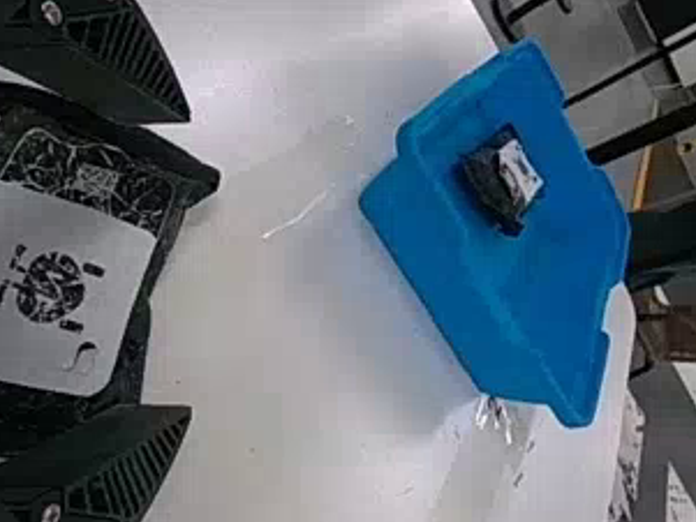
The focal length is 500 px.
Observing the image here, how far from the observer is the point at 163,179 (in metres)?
0.23

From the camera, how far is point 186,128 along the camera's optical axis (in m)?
0.28

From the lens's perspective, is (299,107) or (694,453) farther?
(694,453)

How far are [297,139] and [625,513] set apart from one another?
2.51 metres

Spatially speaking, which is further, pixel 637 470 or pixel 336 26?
pixel 637 470

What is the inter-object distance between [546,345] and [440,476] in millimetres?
152

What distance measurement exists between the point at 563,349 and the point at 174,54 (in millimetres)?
349

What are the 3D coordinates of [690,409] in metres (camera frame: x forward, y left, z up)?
(3.264, -2.323, -1.014)

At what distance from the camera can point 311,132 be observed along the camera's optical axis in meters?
0.34

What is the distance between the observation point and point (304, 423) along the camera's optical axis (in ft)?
0.89

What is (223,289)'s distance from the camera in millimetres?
261

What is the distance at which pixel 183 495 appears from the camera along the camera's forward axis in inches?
8.59

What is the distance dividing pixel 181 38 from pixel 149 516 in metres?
0.25

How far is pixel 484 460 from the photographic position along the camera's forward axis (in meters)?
0.36

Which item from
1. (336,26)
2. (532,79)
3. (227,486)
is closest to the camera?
(227,486)

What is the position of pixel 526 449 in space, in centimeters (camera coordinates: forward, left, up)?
(40.7, -14.8, -15.6)

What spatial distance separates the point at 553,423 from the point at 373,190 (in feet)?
0.93

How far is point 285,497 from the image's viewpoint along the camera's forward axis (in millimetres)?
250

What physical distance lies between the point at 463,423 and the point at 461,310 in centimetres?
8.7

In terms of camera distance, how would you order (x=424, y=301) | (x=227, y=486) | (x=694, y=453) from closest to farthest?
1. (x=227, y=486)
2. (x=424, y=301)
3. (x=694, y=453)

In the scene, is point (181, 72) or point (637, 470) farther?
point (637, 470)

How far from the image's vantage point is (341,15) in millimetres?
411

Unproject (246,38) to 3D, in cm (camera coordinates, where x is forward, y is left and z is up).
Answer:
(32.9, 6.6, 14.5)
